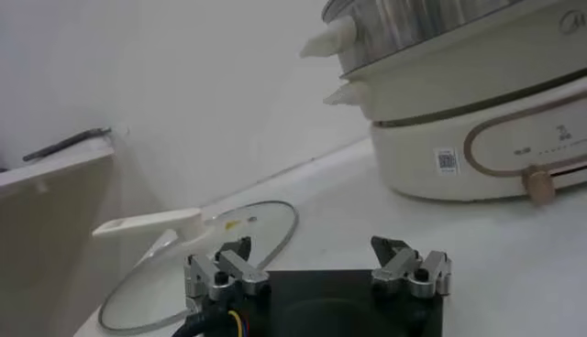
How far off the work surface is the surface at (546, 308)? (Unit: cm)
Its height is 0 cm.
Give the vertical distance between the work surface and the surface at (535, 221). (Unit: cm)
Its height is 0 cm.
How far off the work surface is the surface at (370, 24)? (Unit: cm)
Its height is 19 cm.
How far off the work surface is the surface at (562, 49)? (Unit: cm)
It's 11 cm up.
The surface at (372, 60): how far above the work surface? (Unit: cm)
Its height is 16 cm.
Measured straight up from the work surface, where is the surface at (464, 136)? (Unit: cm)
Its height is 7 cm.
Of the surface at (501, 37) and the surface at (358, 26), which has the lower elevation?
It's the surface at (501, 37).
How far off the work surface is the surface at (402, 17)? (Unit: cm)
Its height is 18 cm.
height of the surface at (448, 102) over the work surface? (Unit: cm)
Its height is 10 cm.
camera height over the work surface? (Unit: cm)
It's 16 cm up.
